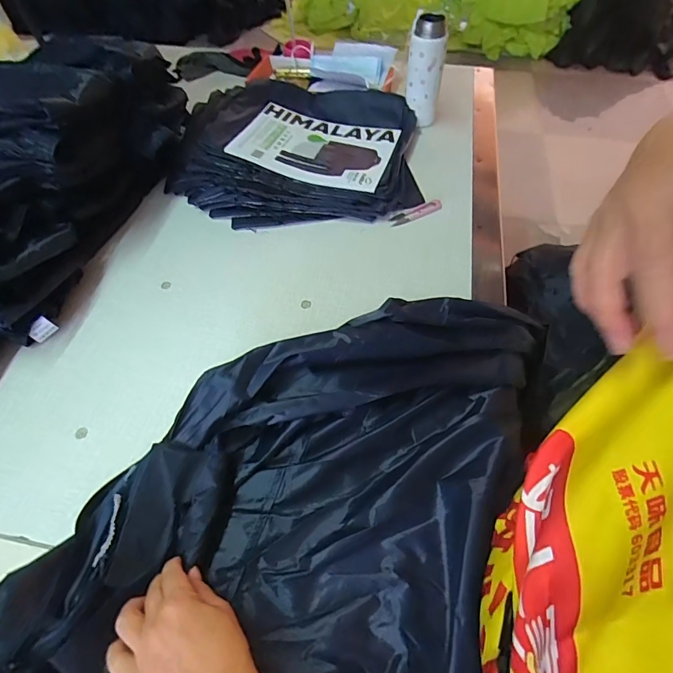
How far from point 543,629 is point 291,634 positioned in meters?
0.248

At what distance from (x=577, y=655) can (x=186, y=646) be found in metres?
0.271

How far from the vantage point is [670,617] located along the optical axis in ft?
0.505

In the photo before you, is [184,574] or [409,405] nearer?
[184,574]

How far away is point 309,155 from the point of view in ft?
2.582

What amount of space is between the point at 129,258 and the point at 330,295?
0.330 metres

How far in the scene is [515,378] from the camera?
52.0 cm

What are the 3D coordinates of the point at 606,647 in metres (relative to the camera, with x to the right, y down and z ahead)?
(0.111, 0.128, 0.171)

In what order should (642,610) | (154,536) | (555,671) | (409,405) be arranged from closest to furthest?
(642,610), (555,671), (154,536), (409,405)

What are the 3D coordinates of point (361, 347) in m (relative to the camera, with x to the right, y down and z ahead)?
(0.029, 0.013, 0.488)

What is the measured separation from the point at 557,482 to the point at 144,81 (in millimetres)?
784

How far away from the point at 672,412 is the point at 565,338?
0.918 meters

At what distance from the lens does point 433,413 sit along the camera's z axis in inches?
19.51

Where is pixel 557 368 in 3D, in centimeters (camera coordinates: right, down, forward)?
(54.3, 8.0, 101.8)

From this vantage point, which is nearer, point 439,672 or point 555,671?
point 555,671

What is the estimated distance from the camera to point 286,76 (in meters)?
0.965

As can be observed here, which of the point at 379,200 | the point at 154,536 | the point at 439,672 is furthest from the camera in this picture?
the point at 379,200

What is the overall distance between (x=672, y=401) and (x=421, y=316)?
1.078 ft

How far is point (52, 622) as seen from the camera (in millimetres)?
344

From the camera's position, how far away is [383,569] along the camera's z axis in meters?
0.409

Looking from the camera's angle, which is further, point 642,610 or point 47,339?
point 47,339

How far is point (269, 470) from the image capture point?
46.1 cm

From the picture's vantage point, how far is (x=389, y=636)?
1.235 feet
